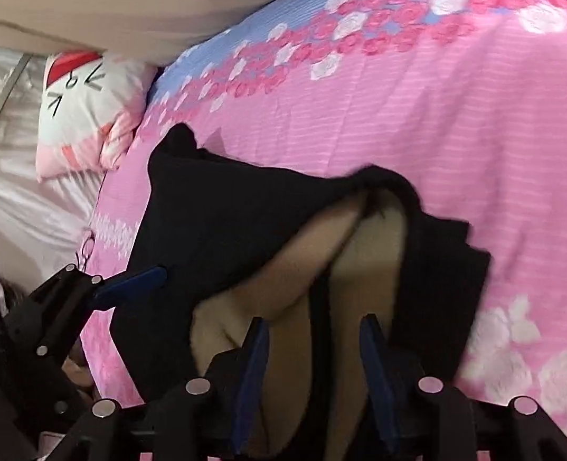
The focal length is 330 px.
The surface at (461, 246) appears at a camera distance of thirteen centimetres.
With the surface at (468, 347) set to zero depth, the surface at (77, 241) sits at seventy-five centimetres.
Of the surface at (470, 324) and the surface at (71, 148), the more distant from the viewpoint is the surface at (71, 148).
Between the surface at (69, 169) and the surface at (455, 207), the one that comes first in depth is the surface at (455, 207).
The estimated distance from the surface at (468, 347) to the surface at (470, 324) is one centimetre.
